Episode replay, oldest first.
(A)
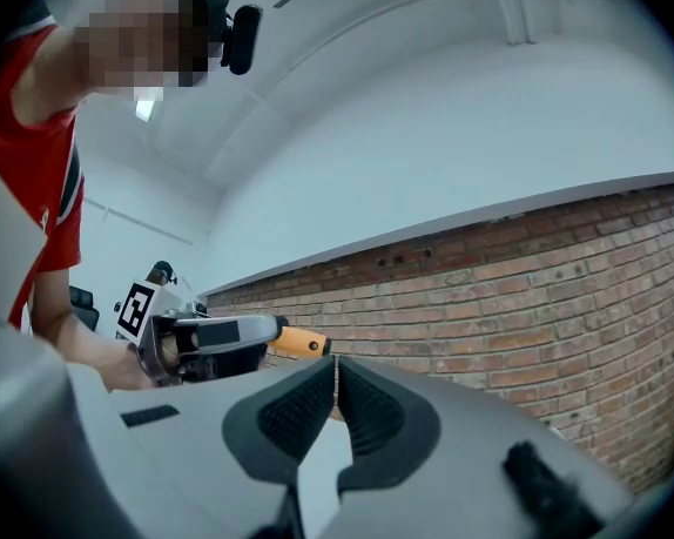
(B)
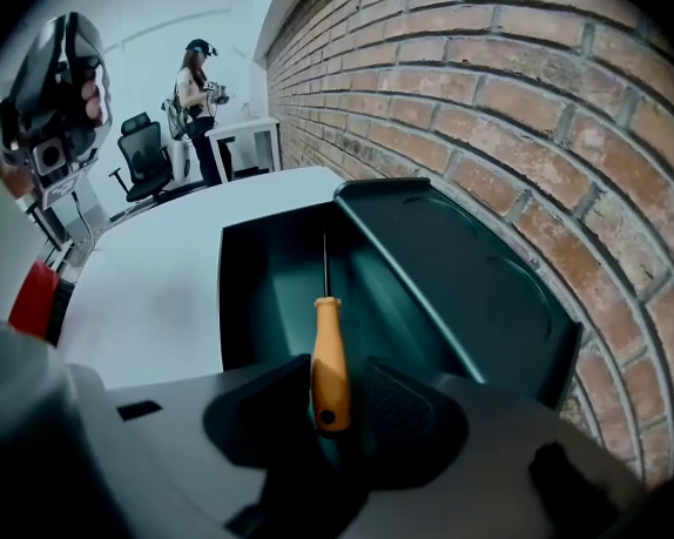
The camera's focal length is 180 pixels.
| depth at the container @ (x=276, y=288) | 18.4 cm |
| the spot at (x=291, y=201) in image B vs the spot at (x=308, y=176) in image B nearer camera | the spot at (x=291, y=201) in image B |
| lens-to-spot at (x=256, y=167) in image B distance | 201.5 cm |
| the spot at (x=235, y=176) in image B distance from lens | 197.3 cm |
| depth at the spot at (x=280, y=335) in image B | 15.7 cm |
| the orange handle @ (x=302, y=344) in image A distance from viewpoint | 16.2 cm |
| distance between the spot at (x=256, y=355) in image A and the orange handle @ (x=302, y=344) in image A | 6.6 cm |
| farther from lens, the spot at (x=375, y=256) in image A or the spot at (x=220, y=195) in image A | the spot at (x=220, y=195) in image A |
